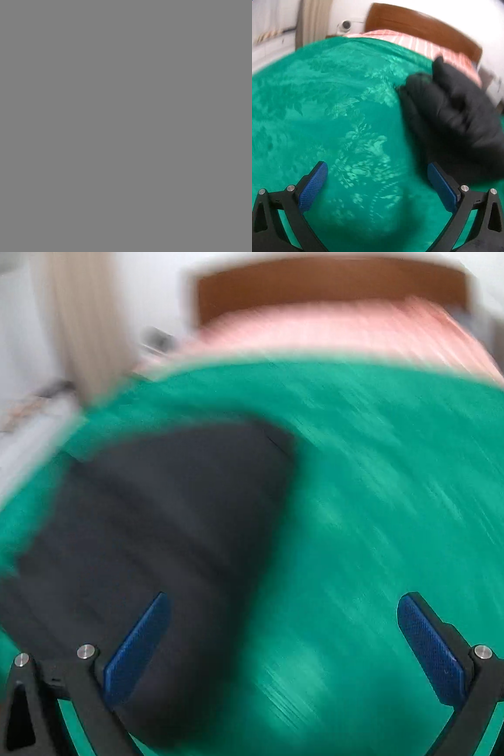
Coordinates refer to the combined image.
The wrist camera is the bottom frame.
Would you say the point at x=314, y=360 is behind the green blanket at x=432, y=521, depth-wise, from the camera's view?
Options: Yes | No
Yes
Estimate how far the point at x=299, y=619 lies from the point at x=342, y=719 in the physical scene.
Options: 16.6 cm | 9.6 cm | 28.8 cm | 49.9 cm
9.6 cm
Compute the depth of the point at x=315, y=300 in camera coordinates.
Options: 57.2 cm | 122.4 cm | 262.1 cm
122.4 cm
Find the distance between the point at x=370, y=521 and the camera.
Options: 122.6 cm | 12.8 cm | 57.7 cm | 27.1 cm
27.1 cm
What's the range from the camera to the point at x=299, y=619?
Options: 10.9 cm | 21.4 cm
21.4 cm
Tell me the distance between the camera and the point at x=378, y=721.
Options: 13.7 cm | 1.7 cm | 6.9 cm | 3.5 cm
13.7 cm
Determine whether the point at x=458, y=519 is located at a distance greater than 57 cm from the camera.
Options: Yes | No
No
